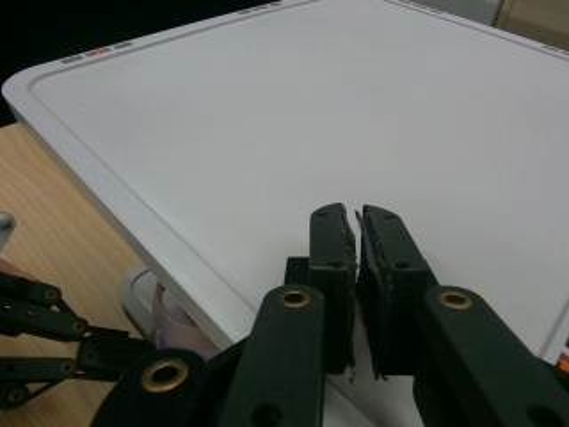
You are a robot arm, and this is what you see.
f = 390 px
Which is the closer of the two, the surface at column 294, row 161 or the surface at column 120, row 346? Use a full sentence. Out of the surface at column 294, row 161 and the surface at column 120, row 346, closest to the camera is the surface at column 294, row 161.
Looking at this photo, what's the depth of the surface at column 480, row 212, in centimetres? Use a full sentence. The distance from the camera to the surface at column 480, row 212 is 11.6 cm.
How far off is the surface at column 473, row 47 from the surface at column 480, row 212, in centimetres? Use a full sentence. The real-world distance between the surface at column 480, row 212 and the surface at column 473, row 47 is approximately 15.1 cm.
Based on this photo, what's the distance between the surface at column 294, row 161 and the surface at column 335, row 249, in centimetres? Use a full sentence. The estimated distance from the surface at column 335, row 249 to the surface at column 294, row 161 is 6.6 cm.
